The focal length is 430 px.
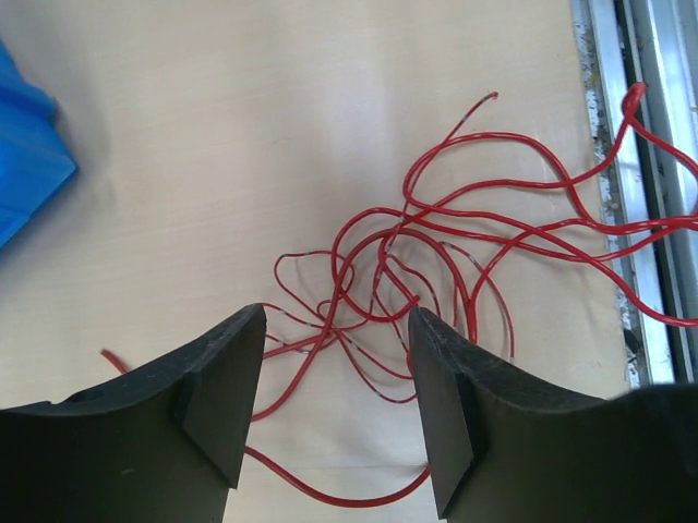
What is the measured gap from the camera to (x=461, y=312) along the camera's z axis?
0.205 metres

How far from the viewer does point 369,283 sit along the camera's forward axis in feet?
0.709

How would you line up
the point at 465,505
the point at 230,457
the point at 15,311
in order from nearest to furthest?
the point at 465,505, the point at 230,457, the point at 15,311

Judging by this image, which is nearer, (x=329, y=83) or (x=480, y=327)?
(x=480, y=327)

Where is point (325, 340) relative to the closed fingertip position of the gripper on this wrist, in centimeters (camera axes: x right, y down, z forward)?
(-0.8, 2.1, 7.1)

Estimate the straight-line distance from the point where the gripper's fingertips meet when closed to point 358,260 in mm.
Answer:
72

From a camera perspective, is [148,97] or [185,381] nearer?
[185,381]

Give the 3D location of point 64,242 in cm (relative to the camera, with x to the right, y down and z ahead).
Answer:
(-17.9, -1.6, 26.3)

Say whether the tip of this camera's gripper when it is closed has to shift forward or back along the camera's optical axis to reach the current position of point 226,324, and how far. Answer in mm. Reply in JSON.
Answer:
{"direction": "back", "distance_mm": 25}

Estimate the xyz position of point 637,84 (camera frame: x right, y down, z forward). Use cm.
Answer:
(12.6, -8.1, 18.6)

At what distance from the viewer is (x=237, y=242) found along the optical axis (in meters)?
0.235

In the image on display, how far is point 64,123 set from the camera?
267mm

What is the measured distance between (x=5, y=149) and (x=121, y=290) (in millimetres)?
91

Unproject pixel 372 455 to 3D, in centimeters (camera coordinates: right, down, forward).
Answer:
(1.0, 9.4, 21.2)

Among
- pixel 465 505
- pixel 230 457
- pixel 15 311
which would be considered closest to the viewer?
pixel 465 505

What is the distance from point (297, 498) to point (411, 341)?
0.130 meters

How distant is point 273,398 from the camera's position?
226 millimetres

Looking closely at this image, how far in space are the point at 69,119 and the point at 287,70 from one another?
14.8 cm

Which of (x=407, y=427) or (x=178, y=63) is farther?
(x=178, y=63)

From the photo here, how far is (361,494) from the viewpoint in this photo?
0.699 ft

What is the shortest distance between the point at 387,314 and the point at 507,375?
0.129 metres

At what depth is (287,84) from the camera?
0.759 ft

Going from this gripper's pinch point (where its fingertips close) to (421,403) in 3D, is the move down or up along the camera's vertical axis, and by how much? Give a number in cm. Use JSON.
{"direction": "down", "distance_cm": 2.4}

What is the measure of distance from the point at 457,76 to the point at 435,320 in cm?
14.1

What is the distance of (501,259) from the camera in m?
0.201

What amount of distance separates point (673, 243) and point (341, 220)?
150 millimetres

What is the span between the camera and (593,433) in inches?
1.65
